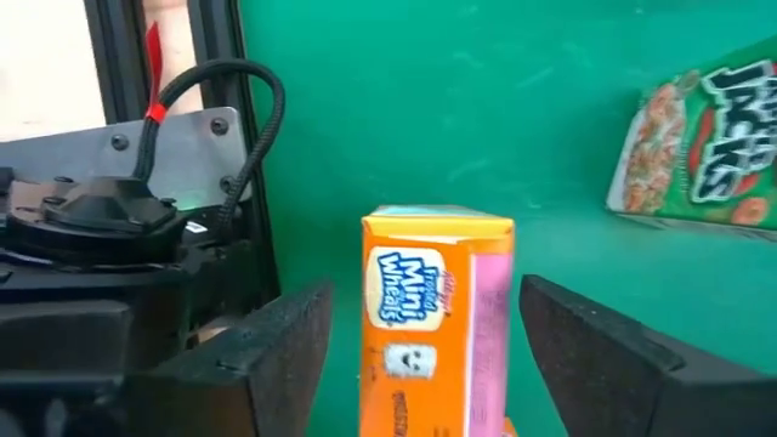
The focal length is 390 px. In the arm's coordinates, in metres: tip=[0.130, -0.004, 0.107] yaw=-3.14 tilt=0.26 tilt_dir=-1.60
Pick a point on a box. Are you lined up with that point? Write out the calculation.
Box: pixel (438, 248)
Spot straight below the gripper: (428, 290)
Gap right in the picture ≈ 0.001 m
Gap up in the picture ≈ 0.014 m
Picture right, in the arm's axes = (cos(yaw), sin(yaw)) = (cos(-3.14), sin(-3.14)) = (-1.000, -0.002)
Picture up, in the arm's axes = (-sin(yaw), cos(yaw)) = (0.002, -1.000)
Move = gap right * picture right + gap up * picture up = 0.001 * (-1.000, -0.002) + 0.014 * (0.002, -1.000) = (-0.001, -0.014) m
New position = tip + move = (0.130, -0.004) + (-0.001, -0.014) = (0.129, -0.018) m
Length of the move = sqrt((-0.001)^2 + (-0.014)^2) = 0.014 m
Lined up (within 0.02 m)? 0.014 < 0.02, so yes
